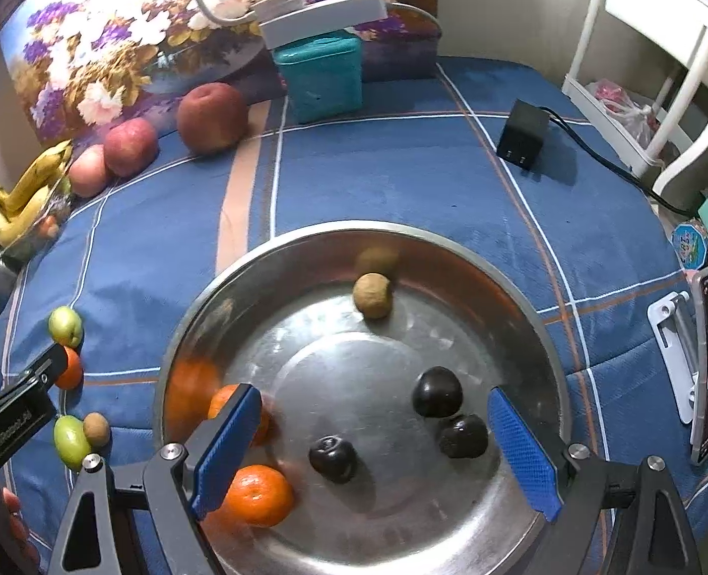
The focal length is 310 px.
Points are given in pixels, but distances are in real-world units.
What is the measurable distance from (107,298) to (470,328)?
301mm

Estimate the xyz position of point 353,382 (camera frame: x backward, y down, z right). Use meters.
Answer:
(-0.176, 0.055, -0.001)

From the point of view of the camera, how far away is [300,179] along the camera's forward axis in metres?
0.242

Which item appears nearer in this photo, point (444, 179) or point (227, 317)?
point (227, 317)

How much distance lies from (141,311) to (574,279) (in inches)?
13.13

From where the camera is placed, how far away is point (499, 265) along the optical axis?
194 mm

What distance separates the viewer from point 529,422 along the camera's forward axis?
0.078 m

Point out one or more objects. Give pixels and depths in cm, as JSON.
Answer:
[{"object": "brown fruit", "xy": [372, 296], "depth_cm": 17.6}, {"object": "black adapter", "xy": [522, 141], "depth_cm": 21.5}, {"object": "steel plate", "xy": [540, 320], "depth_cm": 14.7}]

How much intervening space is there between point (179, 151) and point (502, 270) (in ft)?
1.159

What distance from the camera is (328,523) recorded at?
140 mm

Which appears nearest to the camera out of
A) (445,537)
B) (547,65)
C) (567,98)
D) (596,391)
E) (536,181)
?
(445,537)

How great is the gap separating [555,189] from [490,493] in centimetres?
24.8

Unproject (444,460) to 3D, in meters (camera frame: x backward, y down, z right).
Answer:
(-0.150, 0.098, 0.050)

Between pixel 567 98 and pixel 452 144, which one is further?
pixel 567 98

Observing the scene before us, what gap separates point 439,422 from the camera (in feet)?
0.526

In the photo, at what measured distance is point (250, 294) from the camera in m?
0.185

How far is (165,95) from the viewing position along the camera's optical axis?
0.278m

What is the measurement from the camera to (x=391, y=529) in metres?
0.135
